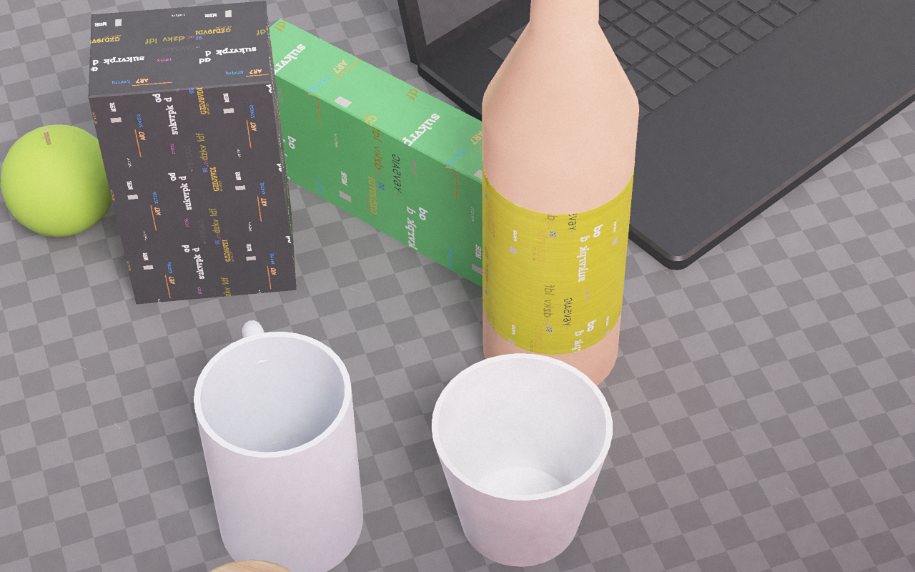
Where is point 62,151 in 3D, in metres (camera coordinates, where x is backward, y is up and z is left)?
(-1.039, 0.077, 0.226)

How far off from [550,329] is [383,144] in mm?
152

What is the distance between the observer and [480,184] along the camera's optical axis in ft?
3.219

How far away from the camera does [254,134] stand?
3.113 feet

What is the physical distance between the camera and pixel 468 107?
1.133 metres

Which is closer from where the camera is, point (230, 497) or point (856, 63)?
point (230, 497)

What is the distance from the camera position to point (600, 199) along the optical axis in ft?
2.887

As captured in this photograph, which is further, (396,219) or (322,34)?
(322,34)

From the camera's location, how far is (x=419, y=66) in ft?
3.788

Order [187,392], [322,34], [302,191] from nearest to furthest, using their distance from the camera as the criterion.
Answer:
[187,392]
[302,191]
[322,34]

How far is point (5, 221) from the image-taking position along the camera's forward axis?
1086mm

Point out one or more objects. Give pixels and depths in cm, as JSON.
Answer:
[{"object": "cup", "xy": [521, 452], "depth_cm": 95.4}]

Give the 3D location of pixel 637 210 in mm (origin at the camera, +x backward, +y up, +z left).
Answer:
(-1069, 45, -106)

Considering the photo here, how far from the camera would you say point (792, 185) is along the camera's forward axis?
42.82 inches

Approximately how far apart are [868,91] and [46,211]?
1.663 ft

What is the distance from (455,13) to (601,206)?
0.312m

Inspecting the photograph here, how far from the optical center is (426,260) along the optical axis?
106.2 cm

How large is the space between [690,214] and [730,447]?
0.525 ft
